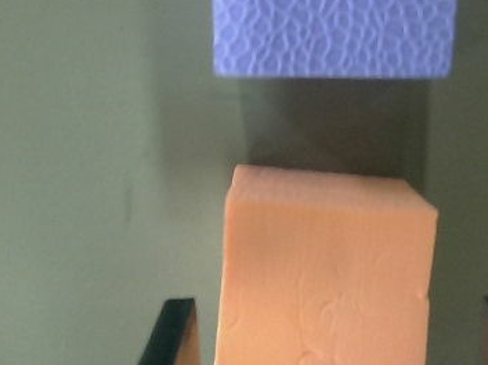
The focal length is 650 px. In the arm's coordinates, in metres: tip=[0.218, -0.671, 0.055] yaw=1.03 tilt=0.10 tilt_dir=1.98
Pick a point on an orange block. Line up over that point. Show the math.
Orange block: pixel (322, 296)
Where the gripper would land: (330, 293)
Offset right in the image ≈ -0.003 m
Offset up in the image ≈ -0.002 m
Image right, in the arm's axes = (cos(yaw), sin(yaw)) = (cos(1.03), sin(1.03)) = (0.515, 0.857)
Image up, in the arm's axes = (-sin(yaw), cos(yaw)) = (-0.857, 0.515)
Move = offset right × image right + offset up × image up = -0.003 × (0.515, 0.857) + (-0.002) × (-0.857, 0.515) = (0.000, -0.004) m
Target = tip + move = (0.218, -0.671) + (0.000, -0.004) = (0.218, -0.675) m
Distance to move = √(0.000² + (-0.004)²) = 0.004 m
Lined up before moving (within 0.02 m)? 0.004 < 0.02, so yes
